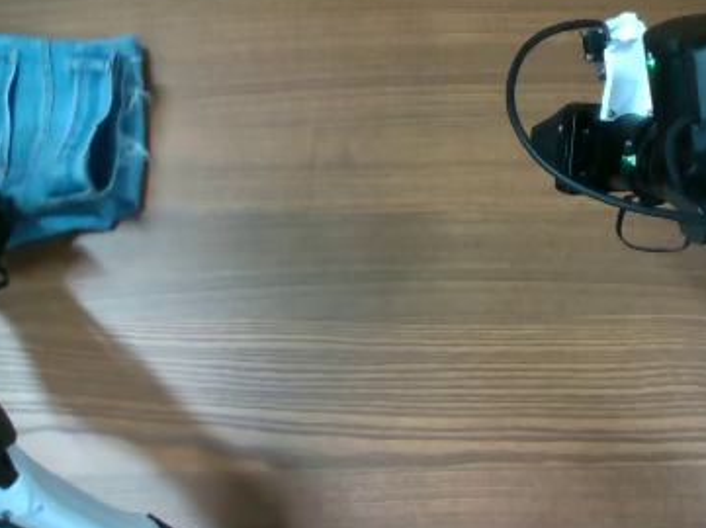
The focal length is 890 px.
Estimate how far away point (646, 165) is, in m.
0.631
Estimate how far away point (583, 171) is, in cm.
67.1
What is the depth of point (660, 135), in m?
0.632
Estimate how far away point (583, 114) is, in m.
0.658
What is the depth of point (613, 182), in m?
0.673
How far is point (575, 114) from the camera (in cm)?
65.4
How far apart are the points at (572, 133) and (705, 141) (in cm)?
11.7
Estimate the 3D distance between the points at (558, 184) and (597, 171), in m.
0.032
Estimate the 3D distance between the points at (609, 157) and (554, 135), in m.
0.109
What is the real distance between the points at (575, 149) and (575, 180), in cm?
2.4
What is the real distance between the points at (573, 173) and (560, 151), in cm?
9.5
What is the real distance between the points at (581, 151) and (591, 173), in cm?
2.1
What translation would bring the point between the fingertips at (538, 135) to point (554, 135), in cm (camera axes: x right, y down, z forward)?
1.3, 0.1, -0.6
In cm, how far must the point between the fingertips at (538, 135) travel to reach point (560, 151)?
2.5
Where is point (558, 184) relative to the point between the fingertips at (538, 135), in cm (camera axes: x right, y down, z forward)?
0.6, 5.0, -9.0
